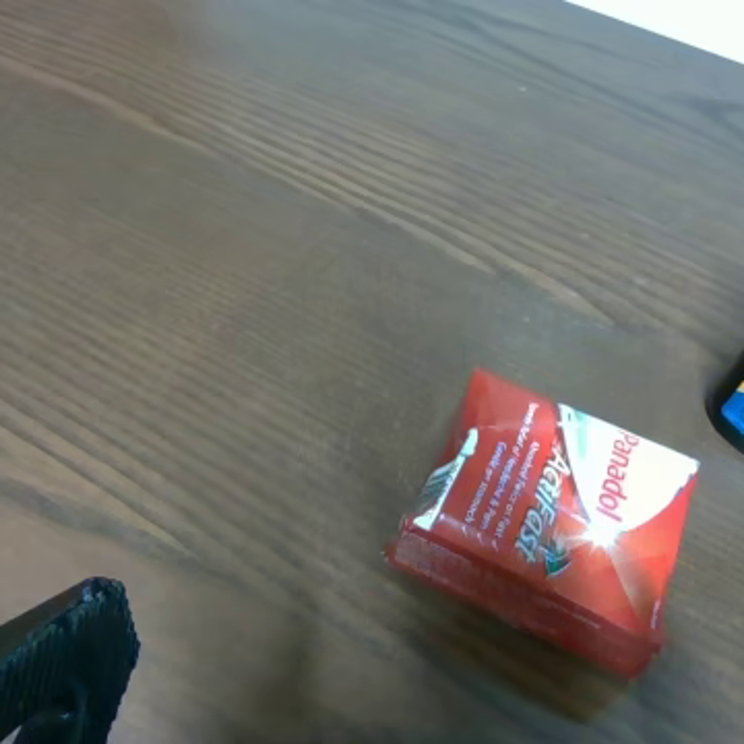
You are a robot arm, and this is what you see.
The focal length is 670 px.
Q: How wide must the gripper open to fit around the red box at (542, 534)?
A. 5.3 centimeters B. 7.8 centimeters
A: B
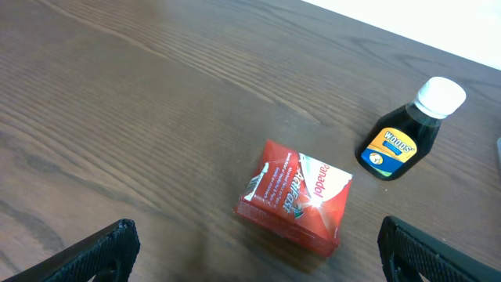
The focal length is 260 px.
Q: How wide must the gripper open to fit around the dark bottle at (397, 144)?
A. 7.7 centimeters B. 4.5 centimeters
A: B
